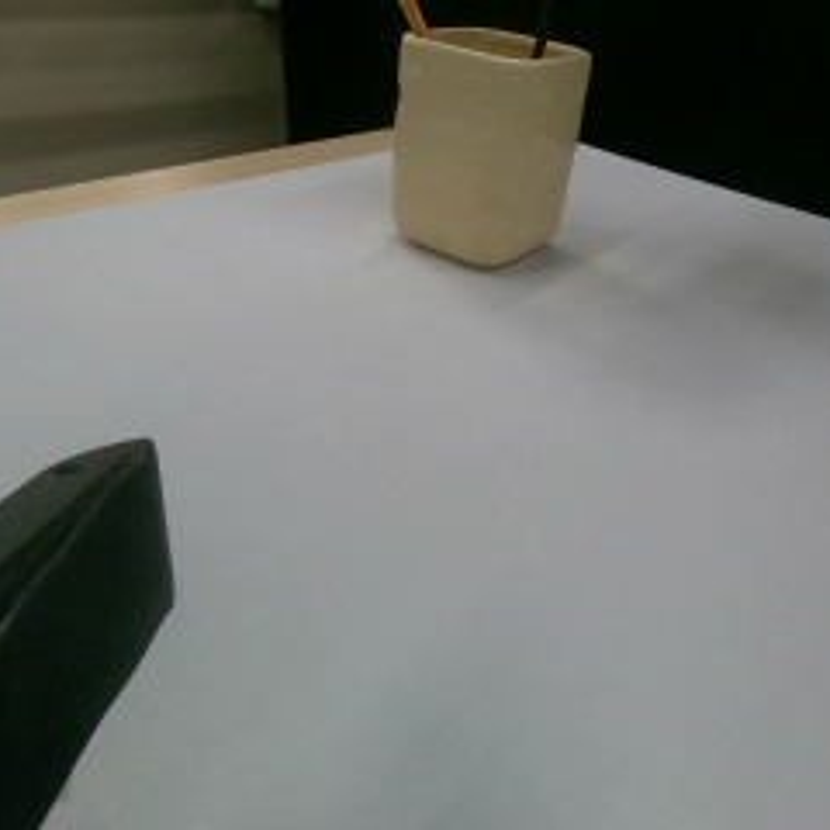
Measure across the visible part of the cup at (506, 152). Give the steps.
Actual span ≈ 9.5 cm
Opposite edges: (396, 131), (569, 164)
Span in the image = √((569 - 396)² + (164 - 131)²) = 176 px
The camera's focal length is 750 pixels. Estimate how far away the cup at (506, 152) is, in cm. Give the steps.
Distance from the camera = focal length × actual span / span in the image = 750 × 9.5 / 176 = 40.5 cm
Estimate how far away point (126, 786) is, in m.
0.166
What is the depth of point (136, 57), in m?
1.463
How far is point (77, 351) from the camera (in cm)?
30.9
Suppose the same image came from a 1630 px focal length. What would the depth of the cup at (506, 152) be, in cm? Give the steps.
Distance from the camera = focal length × actual span / span in the image = 1630 × 9.5 / 176 = 88.0 cm
